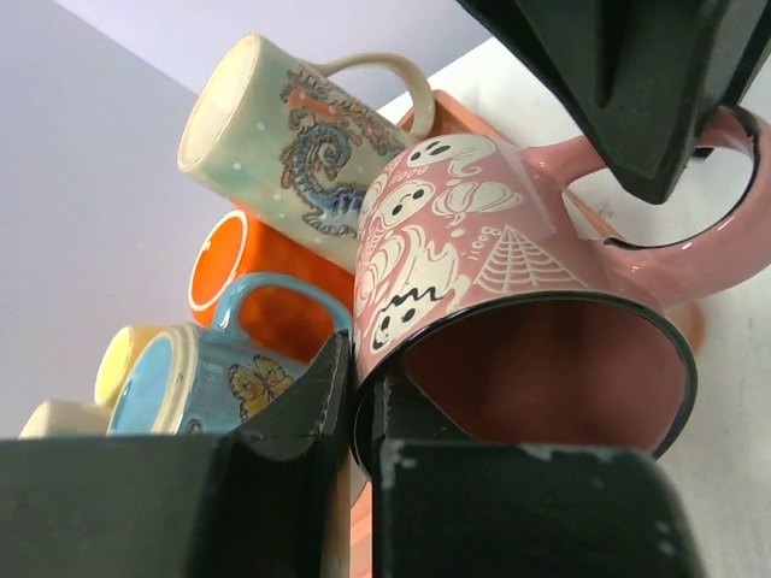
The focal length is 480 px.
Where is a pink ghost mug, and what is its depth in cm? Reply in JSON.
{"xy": [531, 330], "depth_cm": 15.6}
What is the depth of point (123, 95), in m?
0.47
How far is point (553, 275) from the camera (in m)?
0.10
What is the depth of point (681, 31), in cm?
9.1
